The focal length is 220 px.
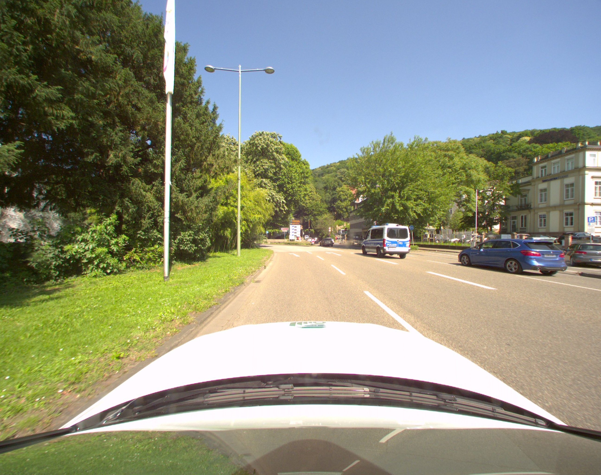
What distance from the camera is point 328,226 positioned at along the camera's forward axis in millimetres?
62703

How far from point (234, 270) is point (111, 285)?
3.66 meters

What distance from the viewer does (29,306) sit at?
4396mm

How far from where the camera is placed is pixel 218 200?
14619 millimetres

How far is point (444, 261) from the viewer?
1524 cm

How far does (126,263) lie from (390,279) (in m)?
9.95

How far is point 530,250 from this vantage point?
9253 millimetres

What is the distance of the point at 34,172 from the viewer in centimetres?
1034

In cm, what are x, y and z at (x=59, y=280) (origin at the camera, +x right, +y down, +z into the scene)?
(-780, 138, 716)

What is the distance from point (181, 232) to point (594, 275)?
17.8 m

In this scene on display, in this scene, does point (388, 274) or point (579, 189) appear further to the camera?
point (579, 189)

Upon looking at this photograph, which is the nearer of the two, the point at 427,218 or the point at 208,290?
the point at 208,290

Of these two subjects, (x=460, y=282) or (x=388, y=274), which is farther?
(x=388, y=274)

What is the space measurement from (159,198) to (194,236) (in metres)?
2.08

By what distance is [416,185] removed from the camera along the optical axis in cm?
2588

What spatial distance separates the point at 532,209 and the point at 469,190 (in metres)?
12.5

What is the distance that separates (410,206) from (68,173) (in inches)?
1024

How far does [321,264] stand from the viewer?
1235 centimetres

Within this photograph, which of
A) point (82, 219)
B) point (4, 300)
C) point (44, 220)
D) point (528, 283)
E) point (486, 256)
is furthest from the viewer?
point (82, 219)

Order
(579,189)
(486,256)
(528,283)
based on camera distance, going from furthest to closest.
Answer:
(579,189) → (486,256) → (528,283)

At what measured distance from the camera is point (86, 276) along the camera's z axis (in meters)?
7.48

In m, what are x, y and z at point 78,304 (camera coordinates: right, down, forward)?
(-4.54, 1.35, 4.50)

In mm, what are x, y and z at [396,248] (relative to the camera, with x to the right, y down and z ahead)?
(6200, 827, 15142)
